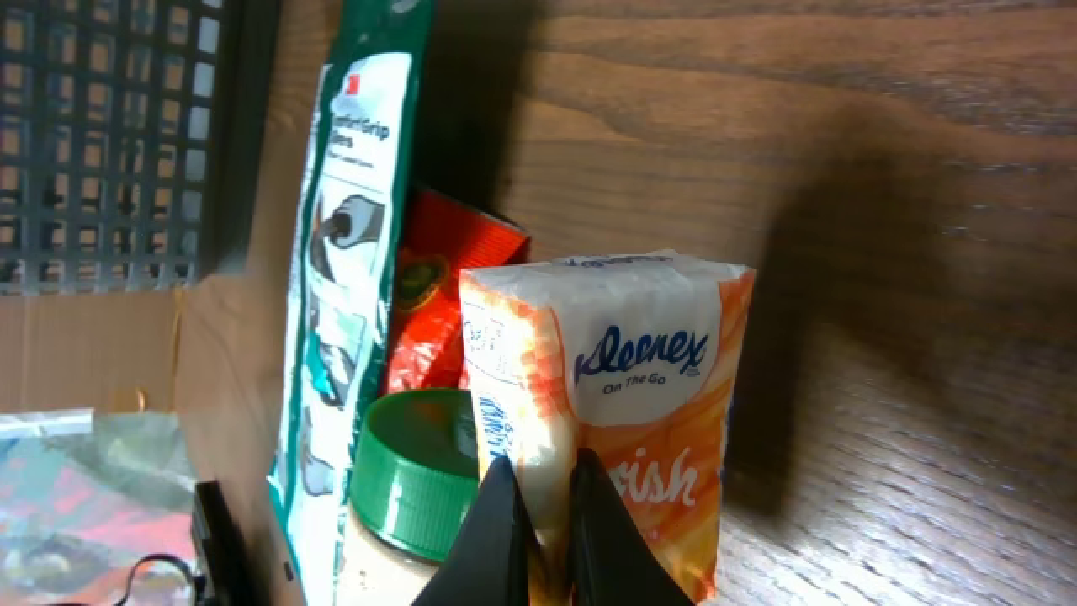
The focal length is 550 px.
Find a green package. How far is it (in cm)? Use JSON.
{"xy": [354, 194], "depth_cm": 20.4}
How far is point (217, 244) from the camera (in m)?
0.509
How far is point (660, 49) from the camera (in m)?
0.157
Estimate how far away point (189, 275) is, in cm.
50.6
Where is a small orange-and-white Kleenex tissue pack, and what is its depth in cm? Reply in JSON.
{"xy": [603, 335], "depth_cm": 8.2}
